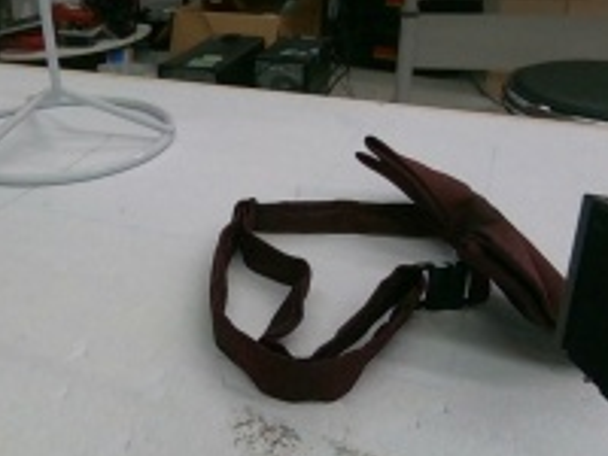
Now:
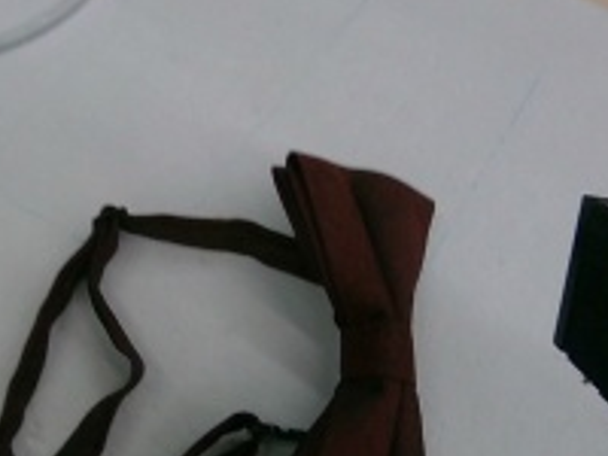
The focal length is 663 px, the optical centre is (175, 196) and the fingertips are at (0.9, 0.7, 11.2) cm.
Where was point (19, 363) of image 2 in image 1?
[210, 283]
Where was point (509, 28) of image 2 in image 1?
[464, 131]
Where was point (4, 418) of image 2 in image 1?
[215, 305]
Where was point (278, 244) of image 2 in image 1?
[374, 212]
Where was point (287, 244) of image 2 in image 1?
[381, 210]
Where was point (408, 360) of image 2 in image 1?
[504, 221]
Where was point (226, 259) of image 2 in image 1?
[335, 238]
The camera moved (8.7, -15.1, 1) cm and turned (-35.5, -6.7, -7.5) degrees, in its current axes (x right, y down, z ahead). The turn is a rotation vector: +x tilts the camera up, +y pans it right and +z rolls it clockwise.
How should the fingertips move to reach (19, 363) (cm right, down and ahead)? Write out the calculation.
In image 1: (210, 283)
Lens distortion: small
Without the rotation = (210, 283) rotated by (35.5, 6.7, 7.5) degrees = (317, -147)
Disparity in y = -147 - 363 = -510 px
Pixels from centre = -147 - 196 = -343 px
Depth = (focal length × move down - pixels from centre × move ahead) / disparity = (663 × (-15.1) - (-343) × 1) / (-510) = (-10011.3 - (-343)) / (-510) = -9668.3 / (-510) = 19.0 cm
Right of the camera = (x - centre x) × depth / focal length = (19 - 175) × 19.0 / 663 = -4.5 cm
Down from the camera = (y - centre y) × depth / focal length = (363 - 196) × 19.0 / 663 = 4.8 cm
From the fingertips = (right, down, depth) - fingertips = (-4.5, 4.8, 19.0) - (0.9, 0.7, 11.2) = (-5.4, 4.1, 7.8) cm
Between the fingers? no
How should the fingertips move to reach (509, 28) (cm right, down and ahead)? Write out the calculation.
In image 1: (464, 131)
Lens distortion: small
Without the rotation = (464, 131) rotated by (35.5, 6.7, 7.5) degrees = (715, -339)
Disparity in y = -339 - 28 = -367 px
Pixels from centre = -339 - 196 = -535 px
Depth = (focal length × move down - pixels from centre × move ahead) / disparity = (663 × (-15.1) - (-535) × 1) / (-367) = (-10011.3 - (-535)) / (-367) = -9476.3 / (-367) = 25.8 cm
Right of the camera = (x - centre x) × depth / focal length = (509 - 175) × 25.8 / 663 = 13.0 cm
Down from the camera = (y - centre y) × depth / focal length = (28 - 196) × 25.8 / 663 = -6.5 cm
From the fingertips = (right, down, depth) - fingertips = (13.0, -6.5, 25.8) - (0.9, 0.7, 11.2) = (12.1, -7.2, 14.6) cm
Between the fingers? no
